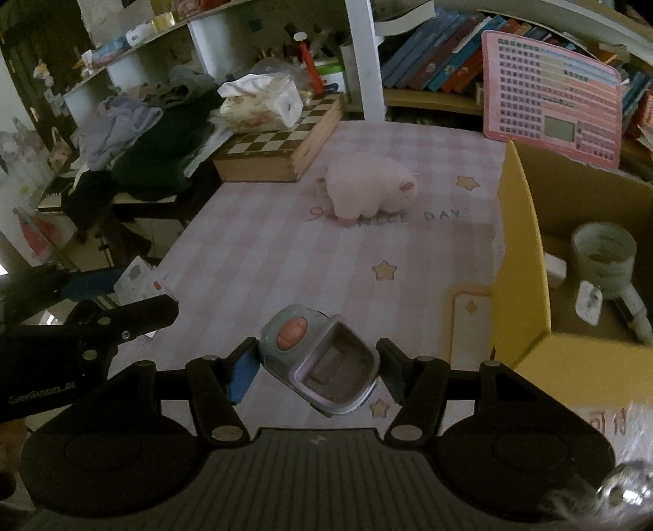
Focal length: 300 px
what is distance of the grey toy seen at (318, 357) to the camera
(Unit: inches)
I'd say 4.6 in.
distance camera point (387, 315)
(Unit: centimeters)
About 27.9 cm from the camera.
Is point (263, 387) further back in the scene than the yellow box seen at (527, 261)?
Yep
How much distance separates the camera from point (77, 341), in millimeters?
I'd say 100 mm.
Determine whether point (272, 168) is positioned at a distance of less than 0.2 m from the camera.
Nope
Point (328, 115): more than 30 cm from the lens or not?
Yep
